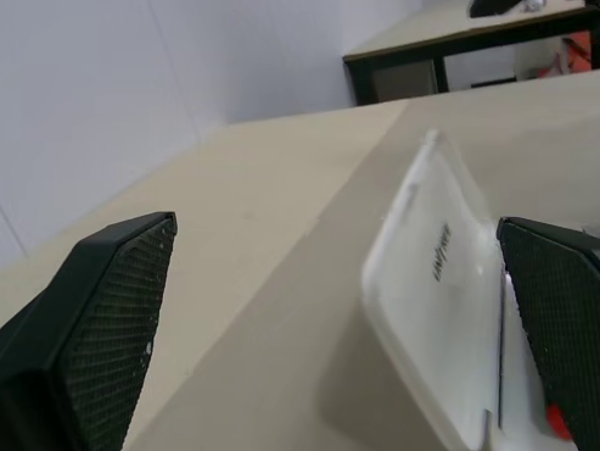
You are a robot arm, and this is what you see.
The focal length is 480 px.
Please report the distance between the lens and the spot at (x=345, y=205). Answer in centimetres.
Roughly 46 centimetres from the viewpoint.
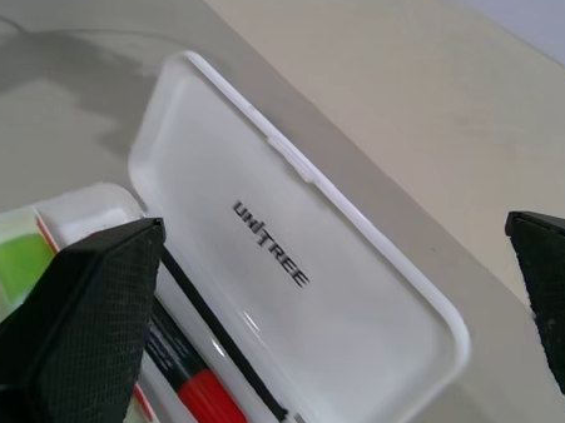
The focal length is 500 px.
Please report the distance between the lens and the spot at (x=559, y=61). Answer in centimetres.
Roughly 62 centimetres from the viewpoint.
